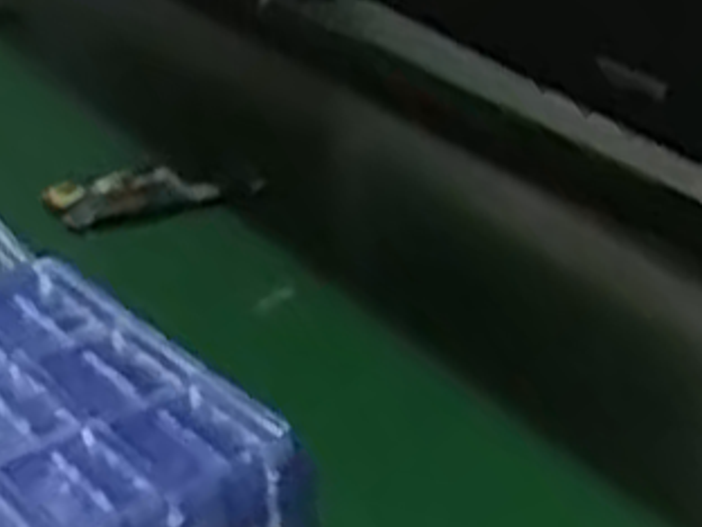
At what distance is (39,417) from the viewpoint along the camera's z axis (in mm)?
655

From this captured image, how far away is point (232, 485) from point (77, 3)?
75.1 cm

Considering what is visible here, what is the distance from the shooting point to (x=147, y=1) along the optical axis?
4.324ft

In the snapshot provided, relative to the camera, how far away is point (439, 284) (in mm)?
1218

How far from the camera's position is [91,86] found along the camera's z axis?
4.618 ft

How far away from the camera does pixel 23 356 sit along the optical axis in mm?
716

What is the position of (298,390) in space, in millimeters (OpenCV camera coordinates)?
(-28, 67, 918)

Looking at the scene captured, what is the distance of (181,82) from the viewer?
1401 millimetres

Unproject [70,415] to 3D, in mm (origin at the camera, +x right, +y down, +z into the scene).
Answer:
(-107, 58, 656)

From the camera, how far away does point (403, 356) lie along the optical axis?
930mm

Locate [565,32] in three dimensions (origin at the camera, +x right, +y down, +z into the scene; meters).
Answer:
(0.120, -0.129, 1.002)

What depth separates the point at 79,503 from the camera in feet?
2.048

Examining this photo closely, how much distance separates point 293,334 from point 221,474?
275 millimetres

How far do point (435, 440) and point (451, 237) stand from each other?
0.855 ft

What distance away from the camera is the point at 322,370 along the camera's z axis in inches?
36.11
